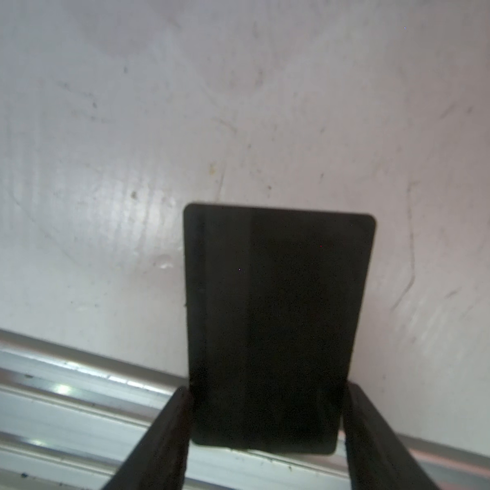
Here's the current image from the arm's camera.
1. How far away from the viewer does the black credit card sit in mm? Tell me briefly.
Its depth is about 78 mm.
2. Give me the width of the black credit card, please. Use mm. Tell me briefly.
roughly 52 mm
